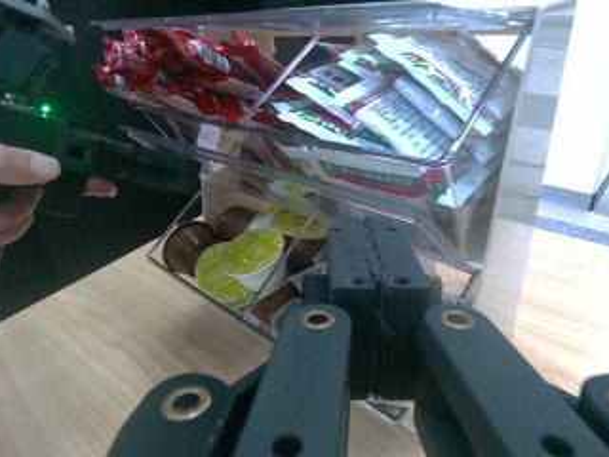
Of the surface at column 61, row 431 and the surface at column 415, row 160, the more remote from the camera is the surface at column 61, row 431.
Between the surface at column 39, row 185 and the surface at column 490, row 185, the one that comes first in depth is the surface at column 490, row 185.
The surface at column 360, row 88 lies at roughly 8in from the camera.
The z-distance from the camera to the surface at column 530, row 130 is 8in.
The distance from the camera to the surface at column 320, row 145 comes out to 8in.
